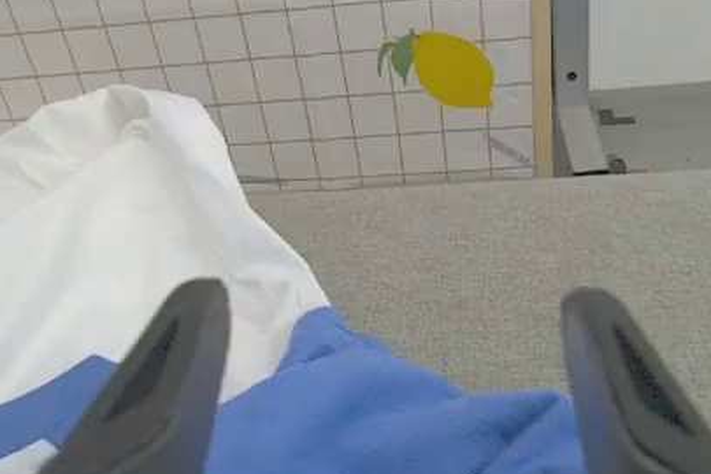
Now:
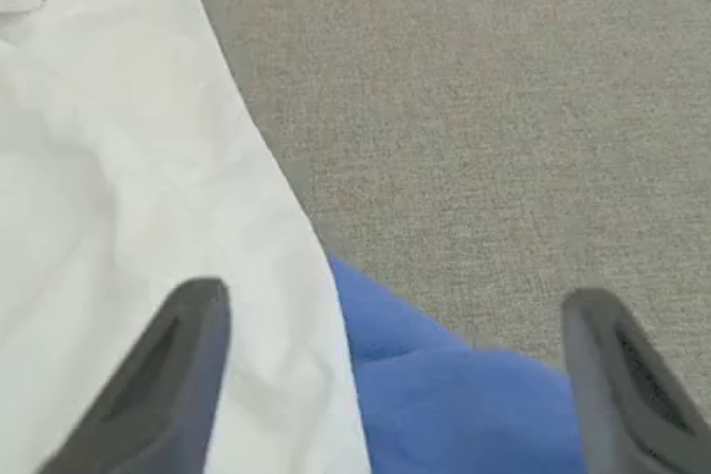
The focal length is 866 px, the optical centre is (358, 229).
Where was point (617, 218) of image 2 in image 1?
out of view
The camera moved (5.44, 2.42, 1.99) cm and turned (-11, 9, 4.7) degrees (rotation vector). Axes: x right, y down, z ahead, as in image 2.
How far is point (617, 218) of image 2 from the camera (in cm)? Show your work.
Match in image 1: out of view, so can't triangulate
Estimated depth: about 25.0 cm
